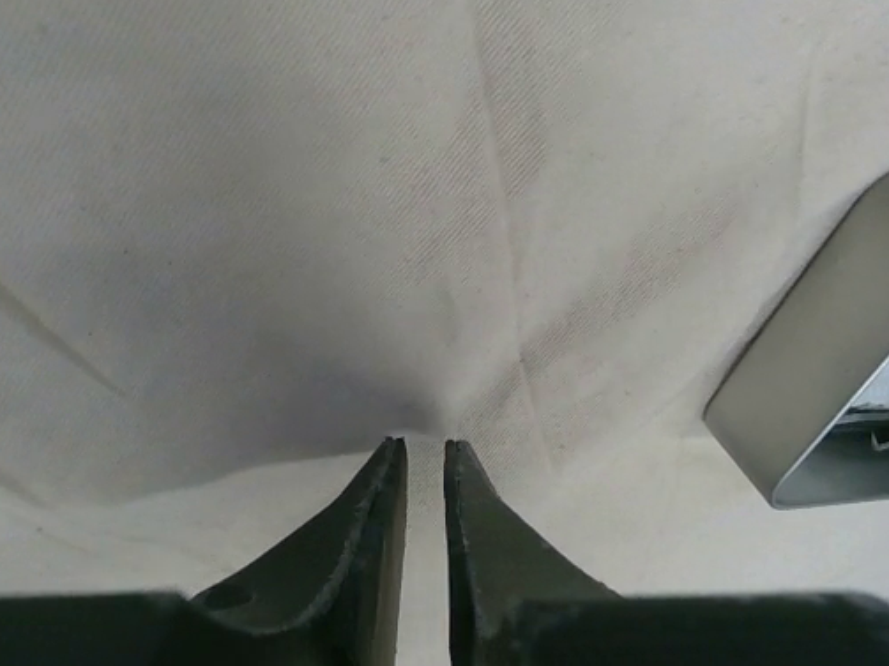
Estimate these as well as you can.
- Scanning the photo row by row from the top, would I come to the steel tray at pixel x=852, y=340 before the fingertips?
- Yes.
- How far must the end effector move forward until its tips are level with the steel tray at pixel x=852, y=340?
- Approximately 1.8 cm.
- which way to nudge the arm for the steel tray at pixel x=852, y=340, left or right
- From what I can see, right.
